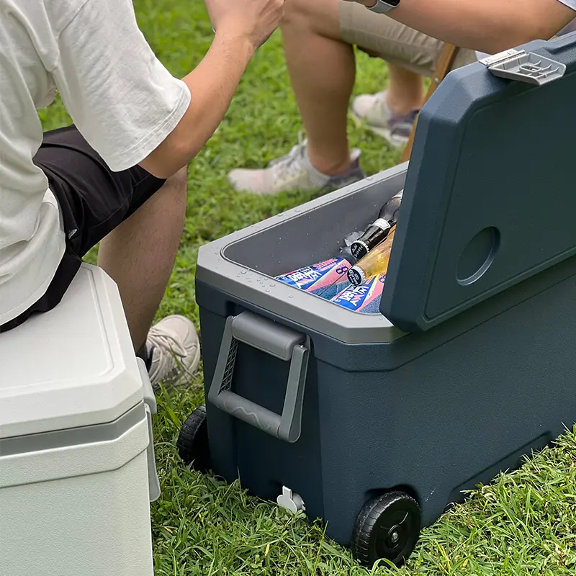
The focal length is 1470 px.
Q1. Depth estimate for the silver latch clasp at x=524, y=67, please. Measure in metres. Format: JSON
A1. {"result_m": 1.64}

Q2. i need the depth for the sneaker at x=294, y=175
Measure in metres. Format: JSON
A2. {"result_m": 2.75}

Q3. distance from camera to the beer bottle at x=378, y=228, in metres? Format: JSON
A3. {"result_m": 1.94}

Q4. depth from camera for the handle grip at x=274, y=348
Measure in metres. Format: JSON
A4. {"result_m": 1.73}

